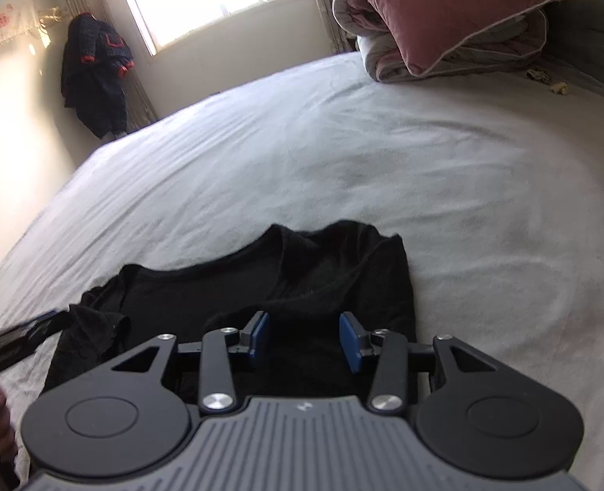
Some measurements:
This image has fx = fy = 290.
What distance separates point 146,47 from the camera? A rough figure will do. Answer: Around 170 centimeters.
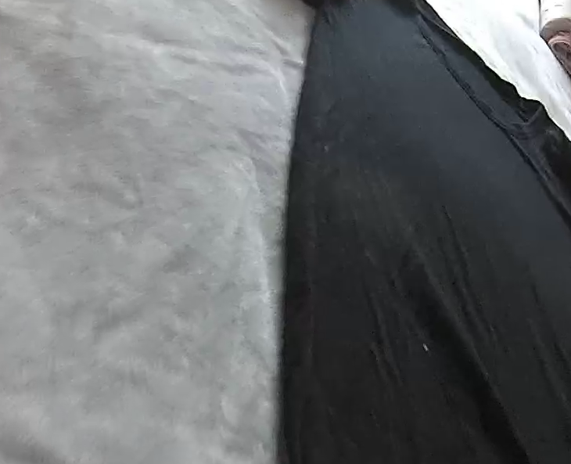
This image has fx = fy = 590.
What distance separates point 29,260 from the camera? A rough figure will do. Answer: Around 15 centimeters.
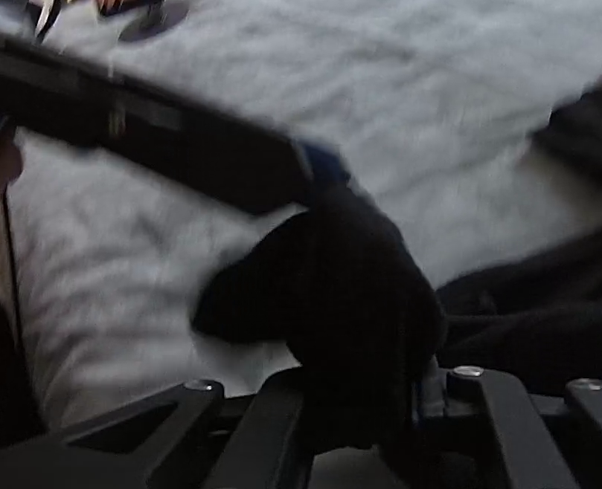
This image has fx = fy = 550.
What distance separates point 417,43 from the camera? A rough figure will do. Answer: Around 38 centimeters.
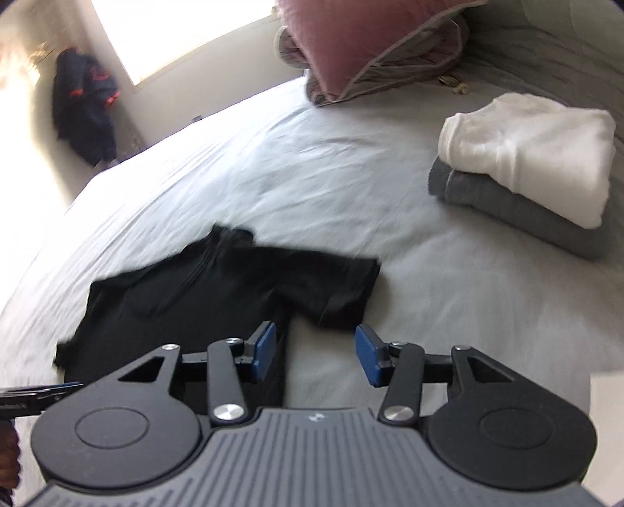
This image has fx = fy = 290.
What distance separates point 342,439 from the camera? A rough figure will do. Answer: Around 5 centimeters.
